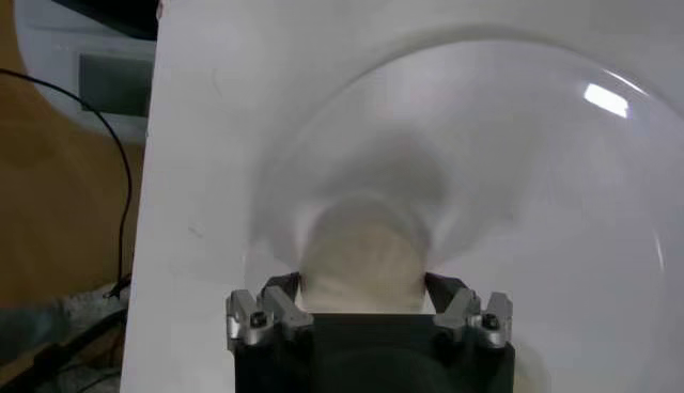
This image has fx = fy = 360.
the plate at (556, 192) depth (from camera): 9.5 inches
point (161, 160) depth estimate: 10.2 inches
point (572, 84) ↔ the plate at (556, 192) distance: 2.8 inches
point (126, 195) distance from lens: 40.0 inches
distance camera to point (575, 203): 9.5 inches
